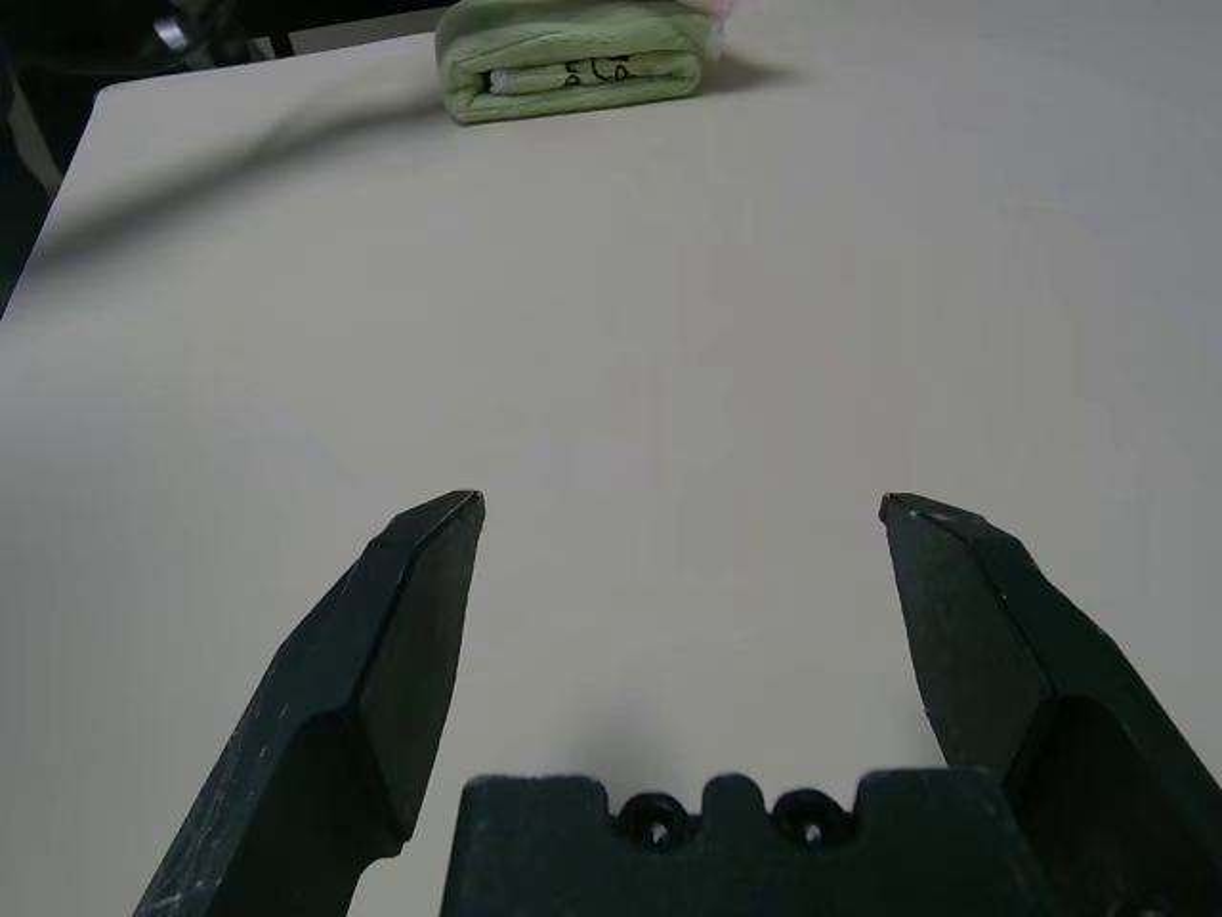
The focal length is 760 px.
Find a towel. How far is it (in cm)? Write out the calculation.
Pixel: (516, 58)
Edges: (438, 61), (703, 61)
Size in pixels = 703 − 438 = 265 px
True size ≈ 16.3 cm
Distance = focal length × true size ÷ size in pixels = 760 × 16.3 ÷ 265 = 46.7 cm
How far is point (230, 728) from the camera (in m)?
0.167
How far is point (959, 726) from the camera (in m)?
0.094
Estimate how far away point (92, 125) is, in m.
0.495
